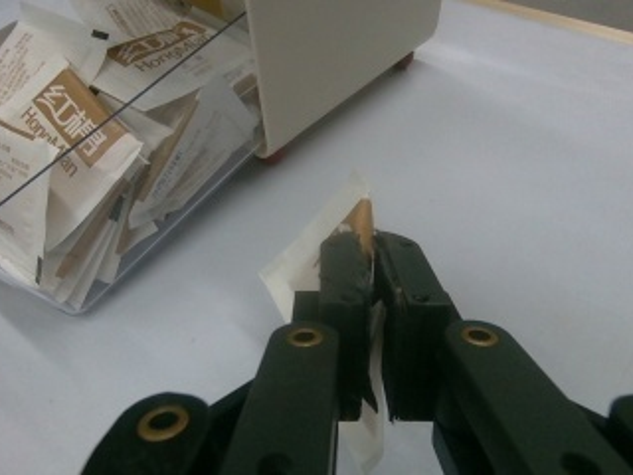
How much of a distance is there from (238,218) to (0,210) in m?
0.089

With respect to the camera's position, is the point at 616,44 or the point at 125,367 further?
the point at 616,44

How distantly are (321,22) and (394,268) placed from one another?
0.138 meters

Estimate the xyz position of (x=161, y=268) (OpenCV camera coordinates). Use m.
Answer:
(-0.066, 0.013, 0.185)

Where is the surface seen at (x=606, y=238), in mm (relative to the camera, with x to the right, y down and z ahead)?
(129, 0, 188)

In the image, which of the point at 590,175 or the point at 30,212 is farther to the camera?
the point at 590,175

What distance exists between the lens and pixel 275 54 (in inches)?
6.76

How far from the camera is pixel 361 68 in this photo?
8.86 inches

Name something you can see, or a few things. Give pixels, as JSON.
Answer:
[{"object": "sachet", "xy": [301, 258]}]

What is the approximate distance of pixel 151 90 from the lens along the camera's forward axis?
0.169 m

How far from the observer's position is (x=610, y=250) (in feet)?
0.603

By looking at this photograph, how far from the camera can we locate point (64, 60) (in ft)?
0.561

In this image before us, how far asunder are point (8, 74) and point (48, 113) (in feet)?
0.114

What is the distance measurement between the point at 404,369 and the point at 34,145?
13.5cm

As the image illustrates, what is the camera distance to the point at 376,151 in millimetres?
229

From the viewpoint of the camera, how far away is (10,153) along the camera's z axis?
14.4 cm

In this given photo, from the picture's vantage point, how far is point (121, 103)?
0.560ft
